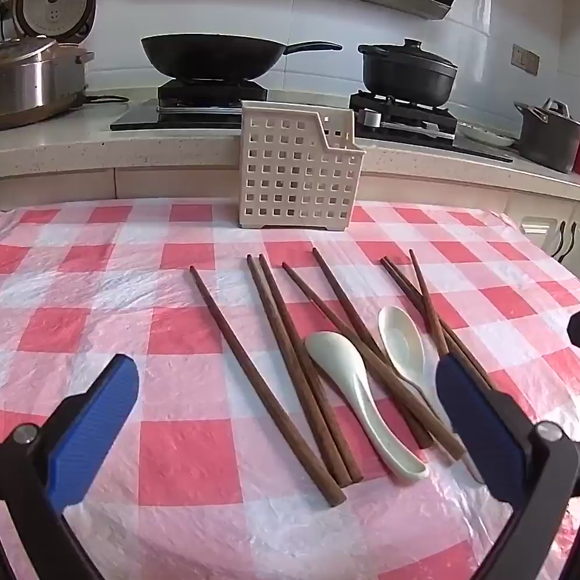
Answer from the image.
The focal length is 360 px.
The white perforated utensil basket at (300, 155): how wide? I'd estimate 14 centimetres.
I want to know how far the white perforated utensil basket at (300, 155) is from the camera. The depth is 40 centimetres.
